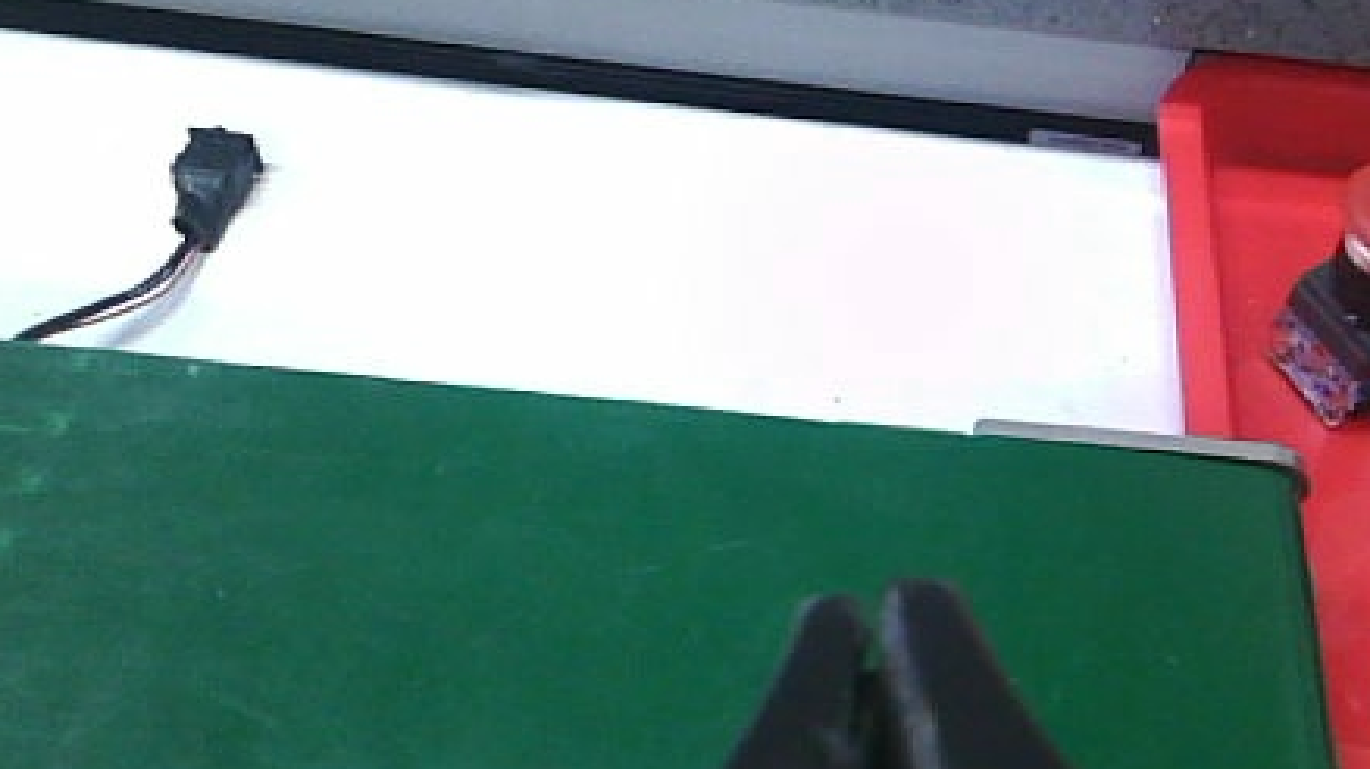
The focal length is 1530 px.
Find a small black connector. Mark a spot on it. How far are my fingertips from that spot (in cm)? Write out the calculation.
Where the fingertips would meet: at (892, 710), depth: about 11.7 cm
Small black connector: at (217, 170), depth: about 47.5 cm
Ahead = object depth - fingertip depth = 47.5 - 11.7 = 35.8 cm
Right of the fingertips: about -20.6 cm
Down from the fingertips: about -7.0 cm
Distance = sqrt(ahead^2 + right^2 + down^2) = sqrt(35.8^2 + (-20.6)^2 + (-7.0)^2) = 41.9 cm
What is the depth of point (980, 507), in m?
0.348
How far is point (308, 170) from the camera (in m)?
0.497
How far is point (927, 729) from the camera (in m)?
0.090
